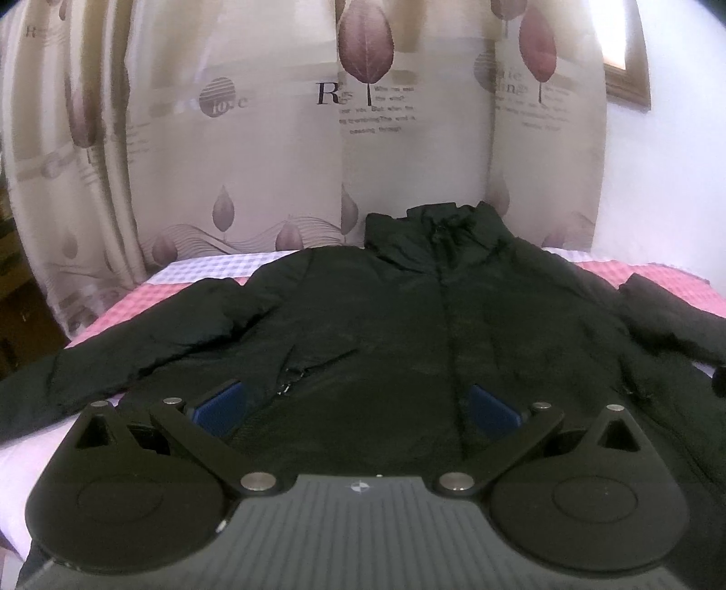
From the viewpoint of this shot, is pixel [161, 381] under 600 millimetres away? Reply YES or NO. YES.
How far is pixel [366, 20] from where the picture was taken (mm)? Roughly 362 millimetres.
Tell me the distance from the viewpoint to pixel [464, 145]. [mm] I'd estimate 497 millimetres.
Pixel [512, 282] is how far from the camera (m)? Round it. Its depth is about 0.42 metres.
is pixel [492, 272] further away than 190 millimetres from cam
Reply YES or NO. YES.
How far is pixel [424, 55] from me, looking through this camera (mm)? Somewhere near 414 millimetres.
